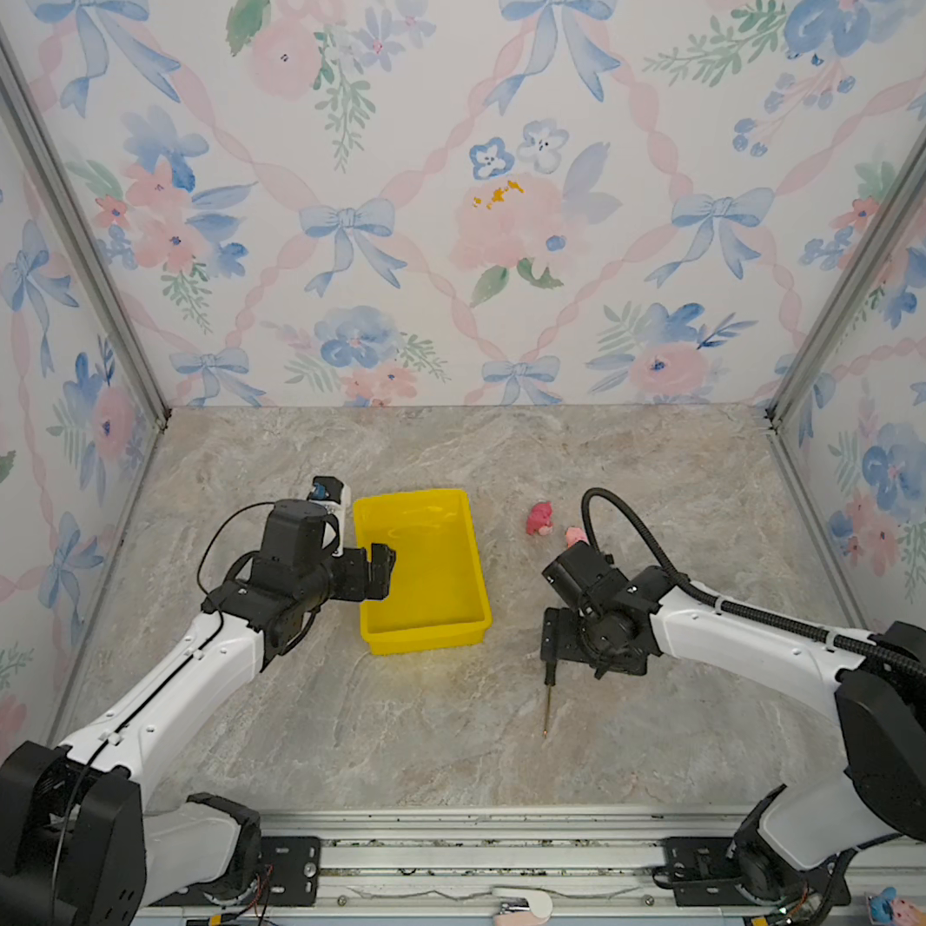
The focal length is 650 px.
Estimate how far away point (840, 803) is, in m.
0.54
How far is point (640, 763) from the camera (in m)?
0.84
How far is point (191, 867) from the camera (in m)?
0.59
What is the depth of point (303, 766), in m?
0.83
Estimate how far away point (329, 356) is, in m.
1.17
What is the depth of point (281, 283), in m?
1.05
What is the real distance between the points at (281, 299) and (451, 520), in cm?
46.0
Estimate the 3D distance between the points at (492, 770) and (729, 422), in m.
0.78
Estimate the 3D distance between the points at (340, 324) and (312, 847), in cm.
78.5
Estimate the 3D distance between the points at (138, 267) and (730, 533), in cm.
104.4
